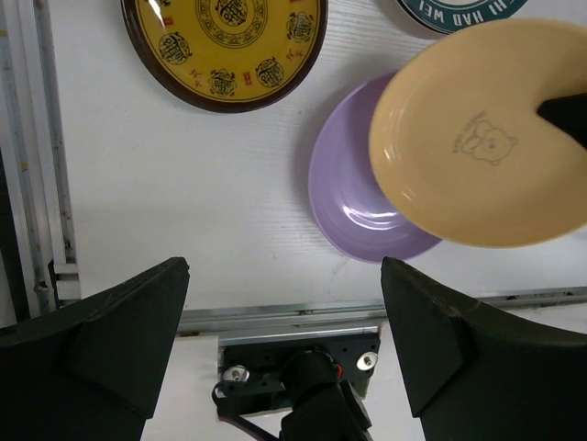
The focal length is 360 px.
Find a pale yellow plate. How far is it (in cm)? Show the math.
Pixel: (468, 161)
Endpoints: (478, 25), (478, 245)
Size in the image = 245 - 25 = 220 px
Actual size ≈ 17.6 cm
Depth = focal length · actual size / size in the image = 360 · 17.6 / 220 = 28.8 cm
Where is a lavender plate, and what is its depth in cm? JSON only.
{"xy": [355, 216], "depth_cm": 38.1}
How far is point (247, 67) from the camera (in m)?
0.292
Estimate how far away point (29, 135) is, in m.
0.298
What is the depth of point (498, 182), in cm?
30.9
